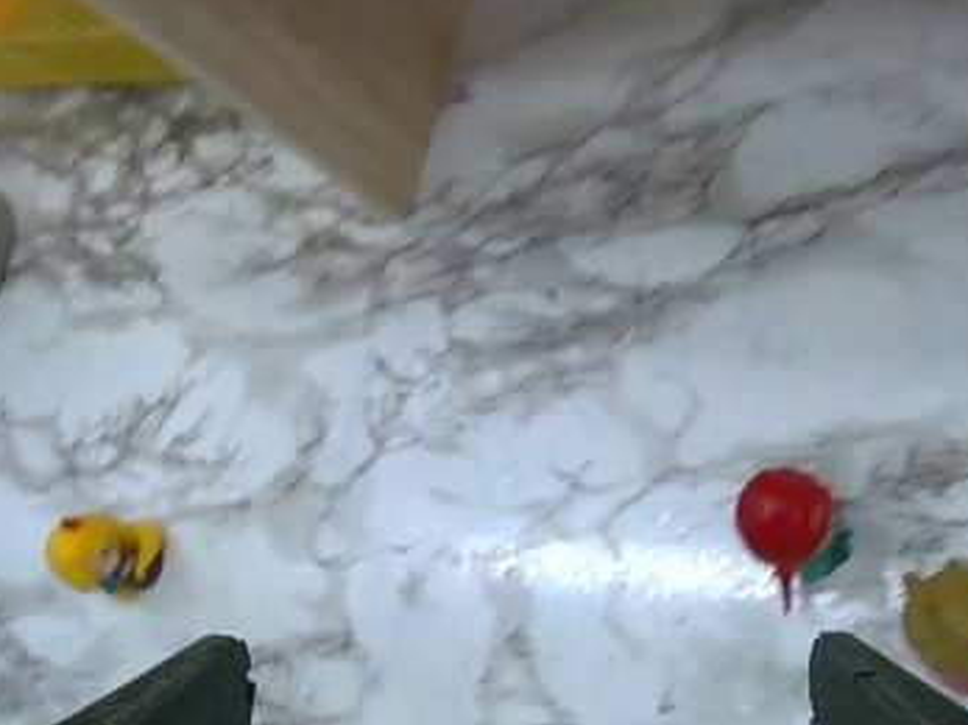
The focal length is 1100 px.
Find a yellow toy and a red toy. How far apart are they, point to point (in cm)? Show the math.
Yellow toy: pixel (107, 553), depth ≈ 51.9 cm
Red toy: pixel (790, 520), depth ≈ 35.7 cm
Gap in the image plane ≈ 29.3 cm
Depth gap = 51.9 - 35.7 = 16.2 cm
Distance = √(gap in the image plane² + depth gap²) = √(29.3² + 16.2²) = 33.5 cm
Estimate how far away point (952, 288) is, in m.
0.399
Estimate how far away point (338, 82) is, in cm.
47.0
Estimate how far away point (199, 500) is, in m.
0.551
